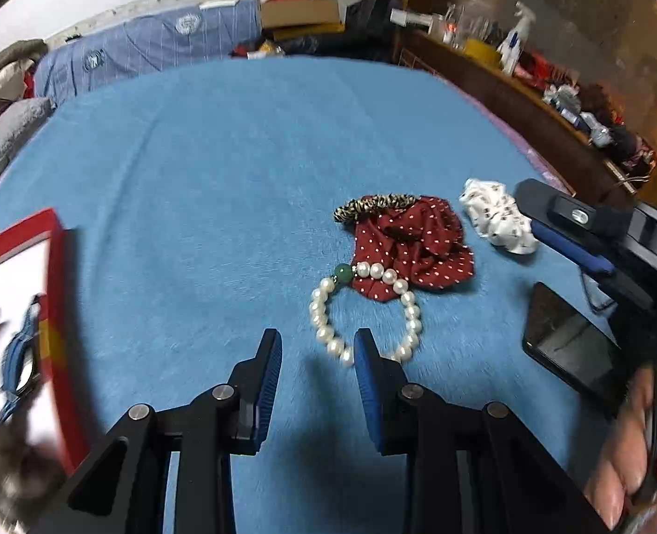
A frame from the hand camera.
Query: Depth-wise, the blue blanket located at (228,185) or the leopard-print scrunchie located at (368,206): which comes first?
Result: leopard-print scrunchie
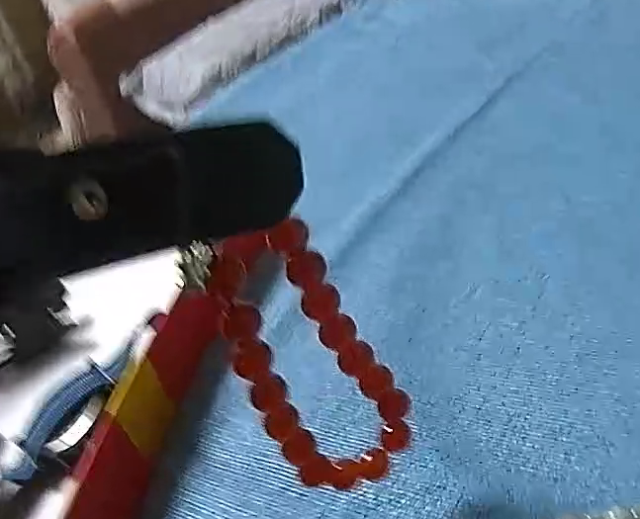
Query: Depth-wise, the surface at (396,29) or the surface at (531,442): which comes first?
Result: surface at (531,442)
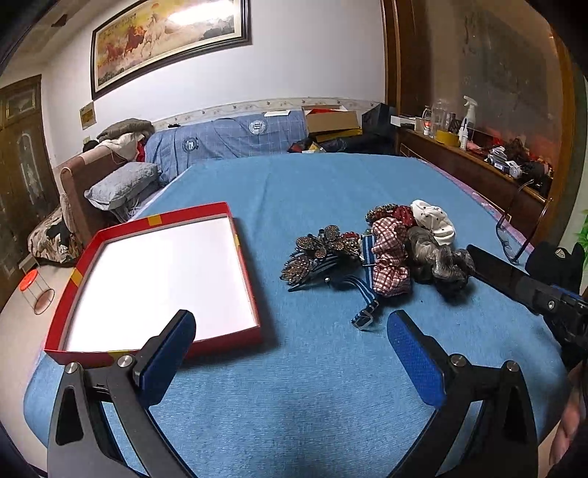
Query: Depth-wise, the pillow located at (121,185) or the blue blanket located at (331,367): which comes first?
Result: blue blanket
